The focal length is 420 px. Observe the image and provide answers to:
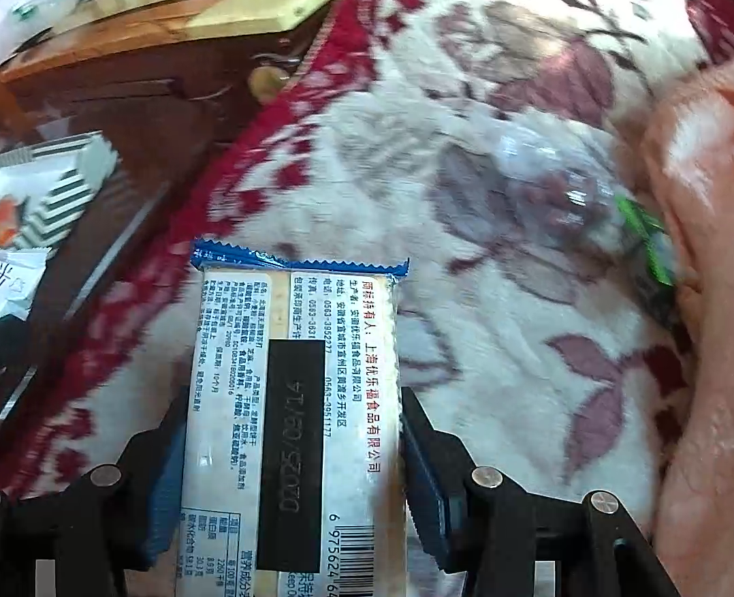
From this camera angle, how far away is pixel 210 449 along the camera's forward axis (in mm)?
92

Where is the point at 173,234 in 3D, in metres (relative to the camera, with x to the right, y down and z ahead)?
(-0.136, -0.046, 0.273)

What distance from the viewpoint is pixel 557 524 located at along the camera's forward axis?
0.071m

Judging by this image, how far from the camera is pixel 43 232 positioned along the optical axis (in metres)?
0.241

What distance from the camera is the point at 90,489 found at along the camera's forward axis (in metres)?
0.062

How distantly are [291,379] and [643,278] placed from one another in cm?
19.6

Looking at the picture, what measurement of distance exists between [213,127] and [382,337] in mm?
289

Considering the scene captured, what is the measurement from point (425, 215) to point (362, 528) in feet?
0.625

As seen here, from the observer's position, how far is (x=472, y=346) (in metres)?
0.201

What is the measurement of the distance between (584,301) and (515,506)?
174 mm

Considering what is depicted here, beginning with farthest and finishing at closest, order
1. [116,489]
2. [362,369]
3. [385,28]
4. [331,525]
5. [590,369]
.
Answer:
[385,28]
[590,369]
[362,369]
[331,525]
[116,489]

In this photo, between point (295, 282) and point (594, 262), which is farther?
point (594, 262)

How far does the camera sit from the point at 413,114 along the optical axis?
0.986ft

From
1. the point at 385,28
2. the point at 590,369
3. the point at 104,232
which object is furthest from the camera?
the point at 385,28

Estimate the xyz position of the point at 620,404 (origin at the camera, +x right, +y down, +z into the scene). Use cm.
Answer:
(13.6, 5.4, 18.7)

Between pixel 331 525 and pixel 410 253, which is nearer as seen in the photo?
pixel 331 525

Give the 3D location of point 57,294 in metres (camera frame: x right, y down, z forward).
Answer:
(-0.217, -0.003, 0.238)

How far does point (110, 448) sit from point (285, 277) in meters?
0.158

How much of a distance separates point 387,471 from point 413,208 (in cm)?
18.1

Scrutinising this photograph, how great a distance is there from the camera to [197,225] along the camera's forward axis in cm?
27.1

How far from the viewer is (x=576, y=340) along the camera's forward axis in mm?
203

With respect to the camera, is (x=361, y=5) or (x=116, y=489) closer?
(x=116, y=489)

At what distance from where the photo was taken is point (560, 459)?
17.4 centimetres
